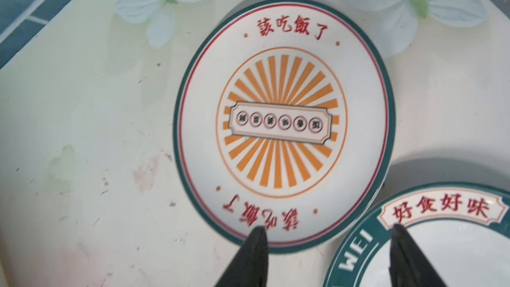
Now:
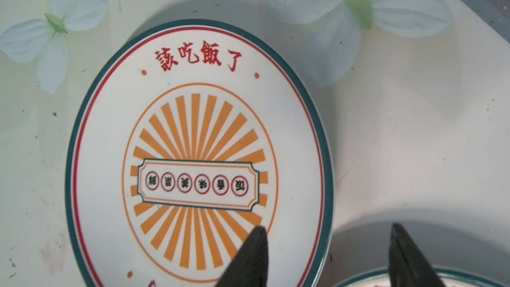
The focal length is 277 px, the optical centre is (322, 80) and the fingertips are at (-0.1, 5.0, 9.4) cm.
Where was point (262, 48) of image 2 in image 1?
[347, 22]
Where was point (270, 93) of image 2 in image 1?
[347, 57]
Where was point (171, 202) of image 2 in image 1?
[257, 135]
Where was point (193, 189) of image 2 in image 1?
[276, 125]
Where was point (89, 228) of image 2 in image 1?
[189, 150]
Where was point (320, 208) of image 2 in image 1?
[383, 142]
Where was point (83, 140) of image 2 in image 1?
[190, 84]
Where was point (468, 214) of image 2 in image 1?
[491, 154]
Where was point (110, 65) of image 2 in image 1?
[220, 28]
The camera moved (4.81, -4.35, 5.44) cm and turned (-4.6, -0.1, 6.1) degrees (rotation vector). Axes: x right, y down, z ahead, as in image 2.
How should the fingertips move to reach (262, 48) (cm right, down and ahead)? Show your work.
Same point in image 1: (347, 22)
Lens distortion: small
Corrected for the turn = (347, 22) rotated by (4.6, 0.1, -6.1) degrees = (340, -4)
Shift in x = 340 − 262 = 78 px
Pixels from centre = 340 − 322 = 18 px
Depth = (focal length × move right − pixels from centre × move ahead) ÷ shift = (277 × 4.81 − 18 × 5.44) ÷ 78 = (1332.37 − 97.92) ÷ 78 = 1234.45 ÷ 78 = 15.8 cm
Right of the camera = (x − centre x) × depth ÷ focal length = (262 − 322) × 15.8 ÷ 277 = -3.4 cm
Down from the camera = (y − centre y) × depth ÷ focal length = (48 − 80) × 15.8 ÷ 277 = -1.8 cm
Offset = (right, down, depth) − fingertips = (-3.4, -1.8, 15.8) − (-0.1, 5.0, 9.4) = (-3.3, -6.8, 6.4) cm
Between the fingers? no
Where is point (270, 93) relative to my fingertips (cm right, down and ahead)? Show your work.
Same point in image 1: (347, 57)
Lens distortion: small
Corrected for the turn = (347, 57) rotated by (4.6, 0.1, -6.1) degrees = (344, 32)
Shift in x = 344 − 270 = 74 px
Pixels from centre = 344 − 322 = 22 px
Depth = (focal length × move right − pixels from centre × move ahead) ÷ shift = (277 × 4.81 − 22 × 5.44) ÷ 74 = (1332.37 − 119.68) ÷ 74 = 1212.69 ÷ 74 = 16.4 cm
Right of the camera = (x − centre x) × depth ÷ focal length = (270 − 322) × 16.4 ÷ 277 = -3.1 cm
Down from the camera = (y − centre y) × depth ÷ focal length = (93 − 80) × 16.4 ÷ 277 = 0.8 cm
Offset = (right, down, depth) − fingertips = (-3.1, 0.8, 16.4) − (-0.1, 5.0, 9.4) = (-3.0, -4.2, 7.0) cm
Between the fingers? no
